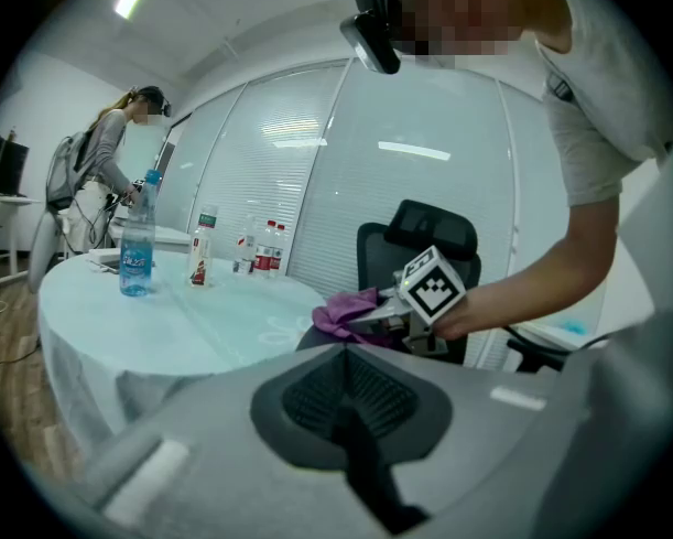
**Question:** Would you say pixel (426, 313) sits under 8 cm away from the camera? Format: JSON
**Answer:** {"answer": false}

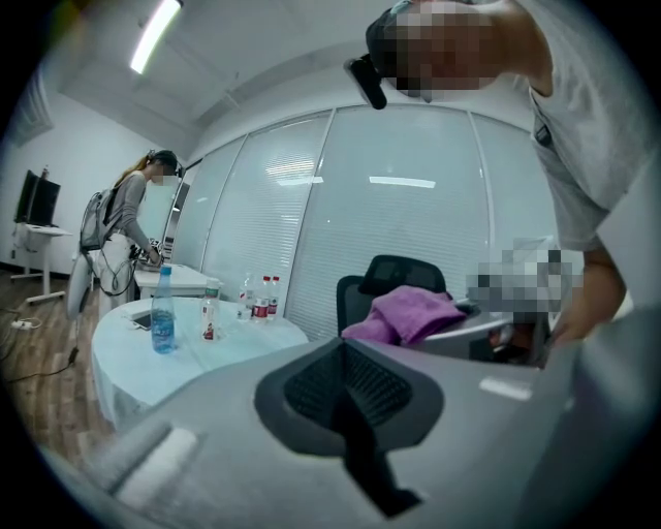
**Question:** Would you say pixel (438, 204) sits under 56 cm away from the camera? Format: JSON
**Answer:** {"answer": false}

